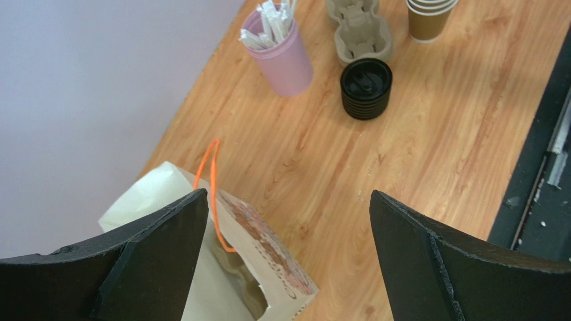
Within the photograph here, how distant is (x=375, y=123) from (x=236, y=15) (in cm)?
48.9

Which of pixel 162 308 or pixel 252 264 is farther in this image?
pixel 252 264

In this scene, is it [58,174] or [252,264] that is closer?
[252,264]

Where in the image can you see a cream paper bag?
[268, 248]

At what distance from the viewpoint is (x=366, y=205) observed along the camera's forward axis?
52.6cm

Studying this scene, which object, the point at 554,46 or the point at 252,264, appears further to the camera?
the point at 554,46

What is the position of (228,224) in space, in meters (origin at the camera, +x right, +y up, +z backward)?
(-0.073, -0.072, -0.342)

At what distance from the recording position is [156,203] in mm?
379

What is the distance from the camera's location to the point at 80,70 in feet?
1.67

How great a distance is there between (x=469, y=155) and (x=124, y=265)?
0.56m

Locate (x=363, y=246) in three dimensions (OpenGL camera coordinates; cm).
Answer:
(13.0, -14.6, -50.5)

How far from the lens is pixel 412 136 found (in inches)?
21.27

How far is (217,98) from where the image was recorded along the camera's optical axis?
0.70 m

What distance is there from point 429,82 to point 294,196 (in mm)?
347

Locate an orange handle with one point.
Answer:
[213, 181]

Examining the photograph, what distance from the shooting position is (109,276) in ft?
0.22

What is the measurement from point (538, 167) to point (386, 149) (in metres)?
0.24

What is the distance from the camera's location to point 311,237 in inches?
21.10

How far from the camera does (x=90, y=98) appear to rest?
54.0cm
